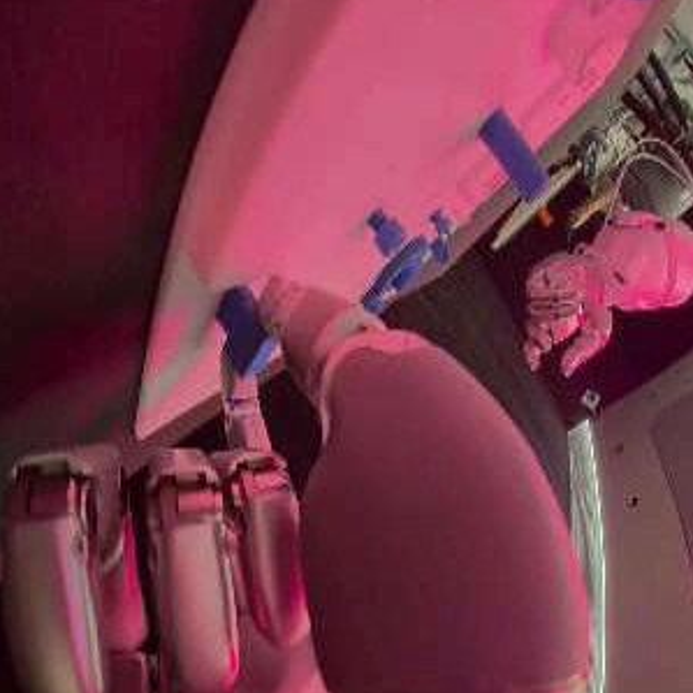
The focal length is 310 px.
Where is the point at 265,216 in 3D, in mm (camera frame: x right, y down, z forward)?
(-21, -28, 80)

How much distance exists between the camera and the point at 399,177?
0.121 meters

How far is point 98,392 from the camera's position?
0.336ft

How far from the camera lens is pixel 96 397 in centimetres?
10.2

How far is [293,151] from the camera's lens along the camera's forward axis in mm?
68

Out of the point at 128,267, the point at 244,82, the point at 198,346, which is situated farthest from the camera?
the point at 198,346

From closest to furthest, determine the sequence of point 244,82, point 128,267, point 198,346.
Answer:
point 244,82 → point 128,267 → point 198,346

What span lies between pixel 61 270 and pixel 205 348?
0.083 meters

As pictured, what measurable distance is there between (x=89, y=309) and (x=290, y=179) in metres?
0.068

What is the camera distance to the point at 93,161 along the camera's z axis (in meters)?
0.051

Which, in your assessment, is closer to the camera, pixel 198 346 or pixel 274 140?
pixel 274 140

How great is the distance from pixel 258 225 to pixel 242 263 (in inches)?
0.46

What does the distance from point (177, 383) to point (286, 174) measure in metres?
0.110

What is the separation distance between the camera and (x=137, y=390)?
12.6cm

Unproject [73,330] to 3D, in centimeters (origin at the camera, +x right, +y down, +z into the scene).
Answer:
(-8.4, -0.8, 7.4)

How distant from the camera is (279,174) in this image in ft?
0.232

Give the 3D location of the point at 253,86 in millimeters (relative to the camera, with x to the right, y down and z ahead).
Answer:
(-18, -45, 58)

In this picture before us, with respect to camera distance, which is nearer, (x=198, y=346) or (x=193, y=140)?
(x=193, y=140)

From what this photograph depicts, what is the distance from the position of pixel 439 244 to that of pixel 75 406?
341 mm

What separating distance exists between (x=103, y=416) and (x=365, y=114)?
0.467ft

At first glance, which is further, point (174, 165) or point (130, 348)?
point (130, 348)

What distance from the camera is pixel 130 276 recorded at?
8.3 cm

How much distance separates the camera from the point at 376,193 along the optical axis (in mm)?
118
